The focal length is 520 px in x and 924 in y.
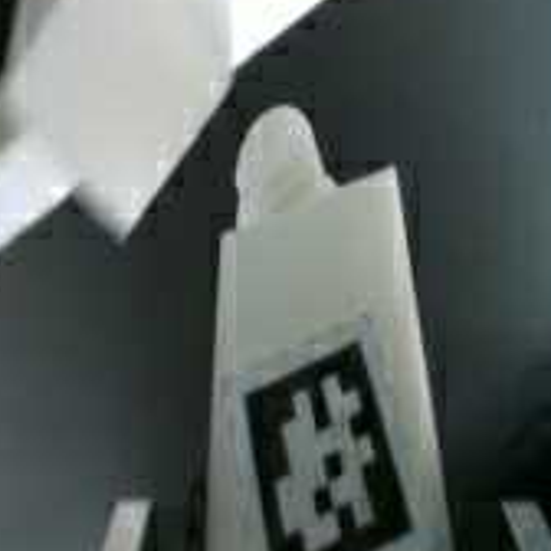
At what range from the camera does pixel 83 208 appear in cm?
25.2

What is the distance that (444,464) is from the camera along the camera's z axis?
1.501 feet

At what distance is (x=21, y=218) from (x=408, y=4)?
0.175m

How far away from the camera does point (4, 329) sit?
0.899 feet

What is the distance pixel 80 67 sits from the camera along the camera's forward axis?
11.4cm

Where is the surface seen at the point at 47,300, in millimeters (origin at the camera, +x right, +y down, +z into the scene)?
(-117, 7, 272)

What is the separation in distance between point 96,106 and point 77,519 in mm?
290

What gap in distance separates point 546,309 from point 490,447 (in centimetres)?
11.0

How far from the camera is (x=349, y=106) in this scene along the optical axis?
0.258m

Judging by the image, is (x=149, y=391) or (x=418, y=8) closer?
(x=418, y=8)

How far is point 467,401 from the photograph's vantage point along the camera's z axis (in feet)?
1.370

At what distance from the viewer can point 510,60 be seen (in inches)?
10.53

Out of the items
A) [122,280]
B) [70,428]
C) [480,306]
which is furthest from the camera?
[480,306]

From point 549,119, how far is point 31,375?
0.304 m

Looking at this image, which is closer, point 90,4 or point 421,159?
point 90,4

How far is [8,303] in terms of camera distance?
0.876 ft

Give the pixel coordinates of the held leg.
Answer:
[316,391]

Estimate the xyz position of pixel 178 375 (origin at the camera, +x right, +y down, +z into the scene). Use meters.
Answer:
(-0.060, 0.035, 0.322)
